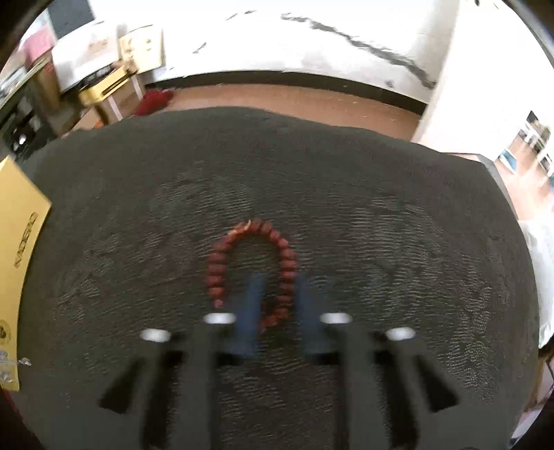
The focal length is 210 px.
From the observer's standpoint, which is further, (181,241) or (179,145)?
(179,145)

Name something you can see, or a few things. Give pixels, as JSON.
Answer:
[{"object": "red bead bracelet", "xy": [252, 262]}]

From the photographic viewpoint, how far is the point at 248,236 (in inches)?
5.24

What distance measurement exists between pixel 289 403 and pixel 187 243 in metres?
0.117

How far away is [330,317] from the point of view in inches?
3.04

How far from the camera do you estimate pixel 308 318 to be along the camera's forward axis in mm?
79

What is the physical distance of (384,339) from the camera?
65mm

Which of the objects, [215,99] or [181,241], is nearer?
[181,241]

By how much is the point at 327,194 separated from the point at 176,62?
158.5 centimetres

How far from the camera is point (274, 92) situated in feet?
3.574

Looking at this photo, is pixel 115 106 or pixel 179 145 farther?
pixel 115 106

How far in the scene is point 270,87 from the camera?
3.722 ft

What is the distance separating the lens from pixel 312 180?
157 mm

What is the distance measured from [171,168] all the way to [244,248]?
0.344 ft

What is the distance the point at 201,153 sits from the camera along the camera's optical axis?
17.3 cm

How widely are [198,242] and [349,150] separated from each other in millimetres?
148

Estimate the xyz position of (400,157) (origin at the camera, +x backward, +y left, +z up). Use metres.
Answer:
(-0.175, -0.120, 0.068)

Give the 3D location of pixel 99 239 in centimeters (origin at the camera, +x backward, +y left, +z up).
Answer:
(-13.1, 15.1, -1.1)
